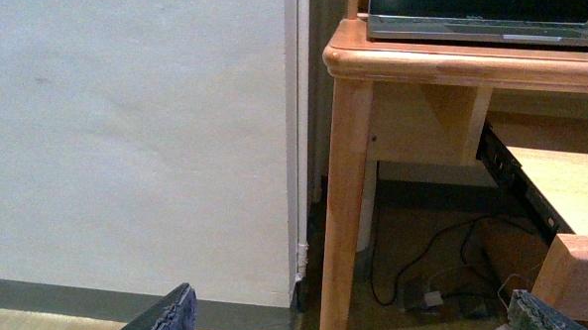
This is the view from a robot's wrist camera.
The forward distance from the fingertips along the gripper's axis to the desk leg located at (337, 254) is 13 inches.
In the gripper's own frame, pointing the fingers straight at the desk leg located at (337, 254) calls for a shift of 1 inch to the right and 8 inches down.
